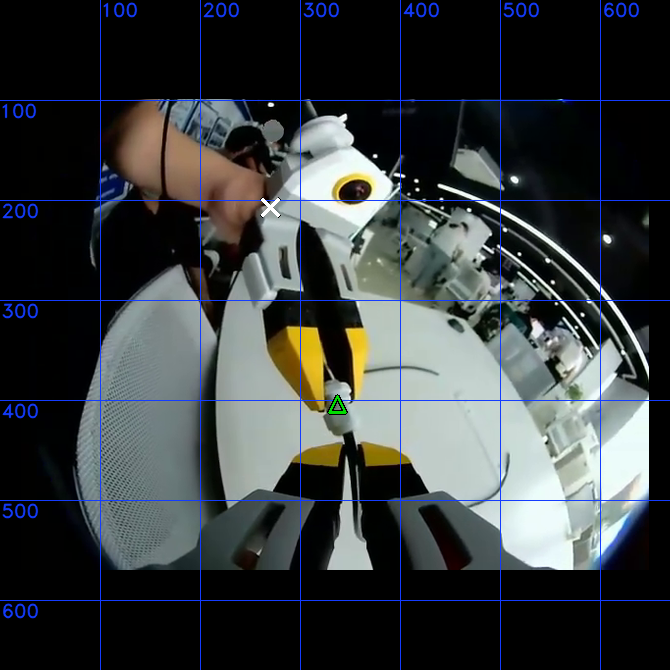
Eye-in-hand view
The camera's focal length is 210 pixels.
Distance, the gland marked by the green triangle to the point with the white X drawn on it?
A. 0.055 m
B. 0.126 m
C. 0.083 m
B.
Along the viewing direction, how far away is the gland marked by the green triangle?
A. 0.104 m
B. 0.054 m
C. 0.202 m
A.
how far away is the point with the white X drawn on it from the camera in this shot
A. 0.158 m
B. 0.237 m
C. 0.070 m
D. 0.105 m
D.
